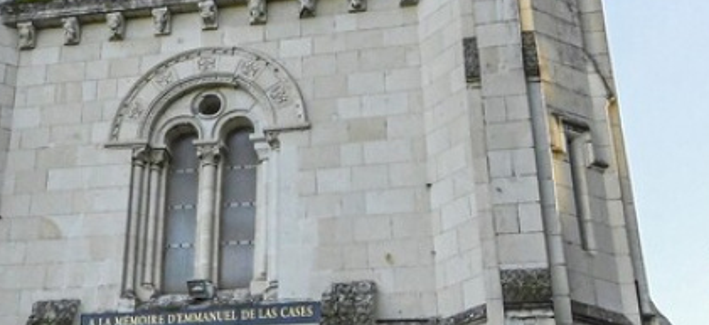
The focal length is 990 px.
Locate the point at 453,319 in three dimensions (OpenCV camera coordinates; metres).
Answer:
(1.15, 1.85, 11.93)

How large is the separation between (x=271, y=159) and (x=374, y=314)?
9.02 feet

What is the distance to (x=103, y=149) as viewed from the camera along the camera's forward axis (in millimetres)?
13879

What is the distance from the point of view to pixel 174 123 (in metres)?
14.1

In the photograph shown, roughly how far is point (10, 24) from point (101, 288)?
15.3ft

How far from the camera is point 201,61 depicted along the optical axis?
14.3m

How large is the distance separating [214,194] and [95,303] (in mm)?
2225

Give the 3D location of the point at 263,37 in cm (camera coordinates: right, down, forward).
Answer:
(-133, -182, 1441)

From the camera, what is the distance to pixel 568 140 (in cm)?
1309

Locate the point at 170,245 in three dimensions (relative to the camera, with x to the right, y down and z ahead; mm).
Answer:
(-2550, 1150, 13557)

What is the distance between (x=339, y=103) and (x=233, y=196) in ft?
6.42

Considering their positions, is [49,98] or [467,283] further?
[49,98]

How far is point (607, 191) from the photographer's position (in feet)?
42.9

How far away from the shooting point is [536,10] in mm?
13526

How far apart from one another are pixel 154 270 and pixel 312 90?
3.35 meters

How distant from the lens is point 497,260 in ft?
38.3

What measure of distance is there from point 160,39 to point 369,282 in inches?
197

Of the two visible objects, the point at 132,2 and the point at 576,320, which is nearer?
the point at 576,320

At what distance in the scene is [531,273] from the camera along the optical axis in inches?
452

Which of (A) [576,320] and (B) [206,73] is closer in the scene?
(A) [576,320]

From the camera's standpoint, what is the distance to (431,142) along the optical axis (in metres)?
13.2
